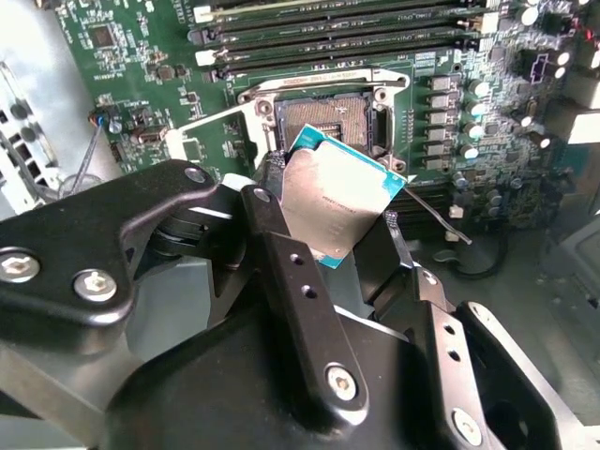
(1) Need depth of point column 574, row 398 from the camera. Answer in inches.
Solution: about 6.9 in
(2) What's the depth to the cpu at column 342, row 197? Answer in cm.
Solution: about 14.5 cm
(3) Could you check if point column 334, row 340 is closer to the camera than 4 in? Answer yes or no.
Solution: yes
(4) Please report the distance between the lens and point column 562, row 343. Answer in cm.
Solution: about 20.1 cm
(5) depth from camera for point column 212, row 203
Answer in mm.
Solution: about 106 mm
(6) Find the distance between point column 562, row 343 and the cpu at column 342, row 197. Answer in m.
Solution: about 0.158 m
